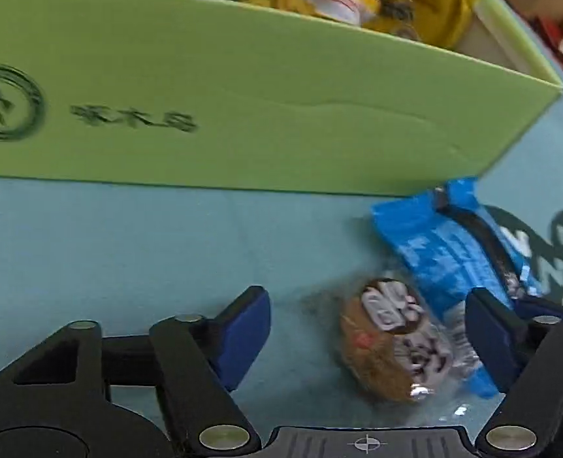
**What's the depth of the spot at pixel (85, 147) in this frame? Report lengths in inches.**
About 6.7 in

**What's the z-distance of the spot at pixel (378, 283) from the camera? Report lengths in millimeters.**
About 181 mm

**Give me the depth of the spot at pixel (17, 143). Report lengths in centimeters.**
About 16.1 cm

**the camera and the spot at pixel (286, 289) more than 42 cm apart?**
No

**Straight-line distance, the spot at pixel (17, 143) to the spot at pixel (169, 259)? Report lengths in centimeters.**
About 7.4 cm

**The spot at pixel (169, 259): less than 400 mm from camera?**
Yes

